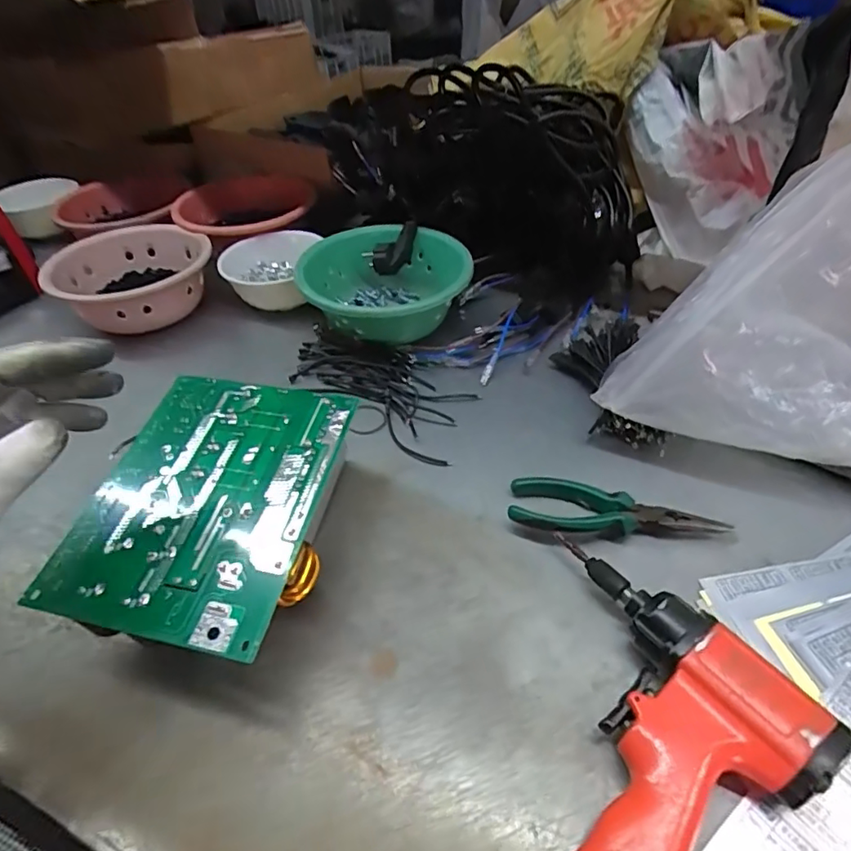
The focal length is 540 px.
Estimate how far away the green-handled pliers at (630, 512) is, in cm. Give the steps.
Opposite edges: (509, 505), (733, 527)
Real size across the view ≈ 16.9 cm
Size in pixels = √((733 - 509)² + (527 - 505)²) = 225 px
Depth = focal length · real size / size in pixels = 540 · 16.9 / 225 = 40.6 cm
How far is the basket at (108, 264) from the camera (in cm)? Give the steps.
Opposite edges: (38, 279), (204, 279)
Real size across the view ≈ 19.9 cm
Size in pixels = 204 - 38 = 166 px
Depth = focal length · real size / size in pixels = 540 · 19.9 / 166 = 64.7 cm
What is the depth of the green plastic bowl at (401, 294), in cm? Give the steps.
Opposite edges: (294, 280), (471, 280)
Real size across the view ≈ 19.5 cm
Size in pixels = 471 - 294 = 177 px
Depth = focal length · real size / size in pixels = 540 · 19.5 / 177 = 59.5 cm
